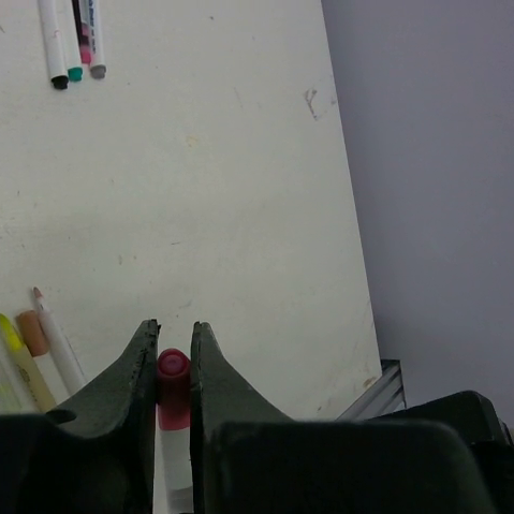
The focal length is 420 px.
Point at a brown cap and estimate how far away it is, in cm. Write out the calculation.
Location: (27, 321)
Edges: (24, 312), (40, 355)
Apparent span = sqrt((40 - 24)**2 + (355 - 312)**2) = 46 px
Actual span ~ 3.0 cm
Distance = focal length * actual span / apparent span = 420 * 3.0 / 46 = 27.4 cm
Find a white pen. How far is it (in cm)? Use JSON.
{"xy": [61, 349], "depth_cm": 29.1}
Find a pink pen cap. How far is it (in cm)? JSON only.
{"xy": [173, 385], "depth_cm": 12.8}
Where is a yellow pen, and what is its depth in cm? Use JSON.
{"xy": [30, 372], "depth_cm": 27.4}
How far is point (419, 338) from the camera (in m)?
0.694
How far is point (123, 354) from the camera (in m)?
0.109
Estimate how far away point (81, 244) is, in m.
0.319
